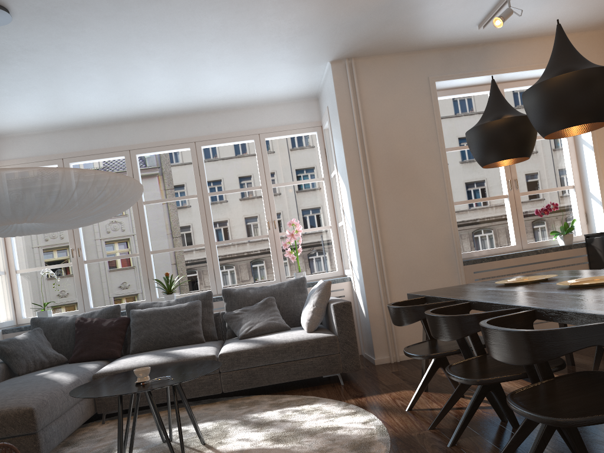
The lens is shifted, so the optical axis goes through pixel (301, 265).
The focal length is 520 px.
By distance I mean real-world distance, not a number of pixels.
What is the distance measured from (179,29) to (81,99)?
154 cm

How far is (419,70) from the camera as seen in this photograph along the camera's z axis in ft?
15.8

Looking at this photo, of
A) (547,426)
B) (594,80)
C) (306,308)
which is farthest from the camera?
(306,308)

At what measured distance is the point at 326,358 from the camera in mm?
4110

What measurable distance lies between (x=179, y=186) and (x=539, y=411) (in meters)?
61.7

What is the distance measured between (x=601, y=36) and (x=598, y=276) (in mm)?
3505

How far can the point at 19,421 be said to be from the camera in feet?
9.72

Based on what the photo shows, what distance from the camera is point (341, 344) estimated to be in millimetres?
4133

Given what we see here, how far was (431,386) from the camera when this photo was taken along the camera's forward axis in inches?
146

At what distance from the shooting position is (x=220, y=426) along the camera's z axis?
3.43 metres

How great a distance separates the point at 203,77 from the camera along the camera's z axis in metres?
4.67

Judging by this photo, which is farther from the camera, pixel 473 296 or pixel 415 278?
pixel 415 278

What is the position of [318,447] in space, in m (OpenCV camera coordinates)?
(0.09, 0.96, 2.75)

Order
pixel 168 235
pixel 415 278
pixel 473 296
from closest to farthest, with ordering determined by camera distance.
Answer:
pixel 473 296, pixel 415 278, pixel 168 235

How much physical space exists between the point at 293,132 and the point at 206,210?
1.27 metres

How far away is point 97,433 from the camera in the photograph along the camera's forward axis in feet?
12.2

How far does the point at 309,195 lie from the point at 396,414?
56.3 m

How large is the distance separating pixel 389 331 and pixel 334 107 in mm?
2148

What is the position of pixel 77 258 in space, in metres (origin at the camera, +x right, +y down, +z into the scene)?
(-2.35, -0.08, 5.45)

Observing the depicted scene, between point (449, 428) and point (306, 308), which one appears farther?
point (306, 308)

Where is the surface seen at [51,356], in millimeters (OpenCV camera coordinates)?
(-2163, 785, 4506)

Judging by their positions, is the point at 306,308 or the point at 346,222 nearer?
the point at 306,308

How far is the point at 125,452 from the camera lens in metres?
3.19
